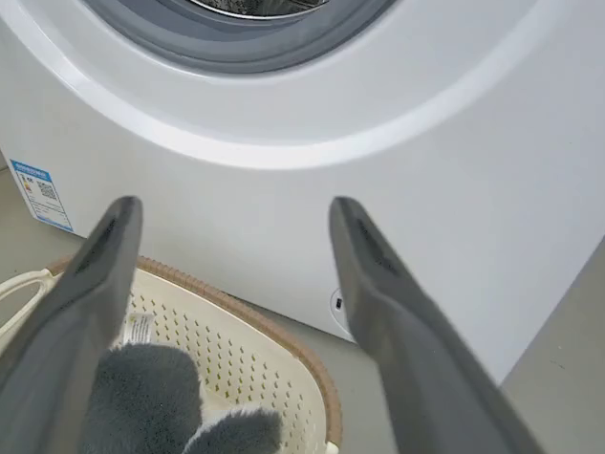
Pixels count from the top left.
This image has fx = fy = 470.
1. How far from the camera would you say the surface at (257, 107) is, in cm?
It's 38.3 cm away.
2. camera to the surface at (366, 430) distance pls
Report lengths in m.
Estimated at 0.506 m.
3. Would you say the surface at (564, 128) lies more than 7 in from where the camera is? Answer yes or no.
Yes.
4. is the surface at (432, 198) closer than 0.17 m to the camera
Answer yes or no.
No.
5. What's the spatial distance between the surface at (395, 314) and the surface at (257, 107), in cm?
32.4 cm or so.
